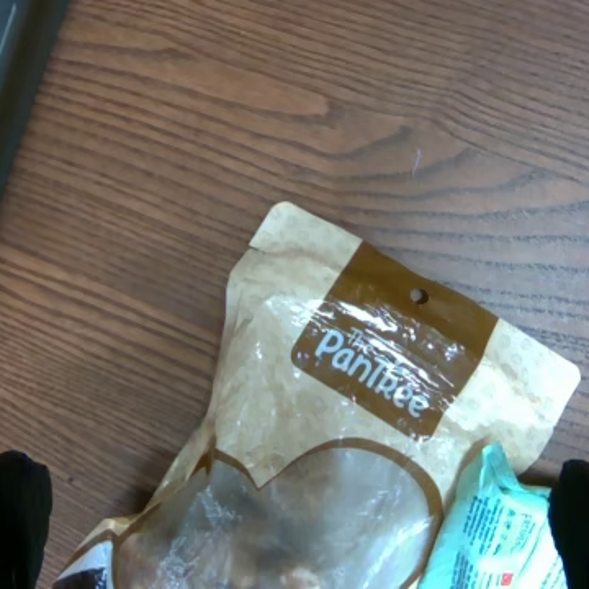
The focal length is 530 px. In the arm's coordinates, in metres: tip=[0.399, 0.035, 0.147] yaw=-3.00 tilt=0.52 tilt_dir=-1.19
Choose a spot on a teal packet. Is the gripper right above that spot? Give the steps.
Teal packet: at (494, 550)
Spot straight below the gripper: (332, 390)
Gap right in the image ≈ 0.064 m
Gap up in the image ≈ -0.060 m
Image right, in the arm's axes = (cos(yaw), sin(yaw)) = (cos(-3.00), sin(-3.00)) = (-0.990, -0.141)
Image up, in the arm's axes = (-sin(yaw), cos(yaw)) = (0.141, -0.990)
Move = gap right × image right + gap up × image up = 0.064 × (-0.990, -0.141) + (-0.060) × (0.141, -0.990) = (-0.072, 0.050) m
New position = tip + move = (0.399, 0.035) + (-0.072, 0.050) = (0.327, 0.085) m
Length of the move = √((-0.072)² + 0.050²) = 0.088 m
Lined up (within 0.02 m)? 0.088 ≥ 0.02, so no
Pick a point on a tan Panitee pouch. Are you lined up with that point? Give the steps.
Tan Panitee pouch: at (378, 377)
Spot straight below the gripper: (332, 390)
Gap right in the image ≈ 0.019 m
Gap up in the image ≈ 0.005 m
Image right, in the arm's axes = (cos(yaw), sin(yaw)) = (cos(-3.00), sin(-3.00)) = (-0.990, -0.141)
Image up, in the arm's axes = (-sin(yaw), cos(yaw)) = (0.141, -0.990)
Move = gap right × image right + gap up × image up = 0.019 × (-0.990, -0.141) + 0.005 × (0.141, -0.990) = (-0.018, -0.008) m
New position = tip + move = (0.399, 0.035) + (-0.018, -0.008) = (0.381, 0.027) m
Length of the move = √((-0.018)² + (-0.008)²) = 0.01970 m
Lined up (within 0.02 m)? 0.01970 < 0.02, so yes
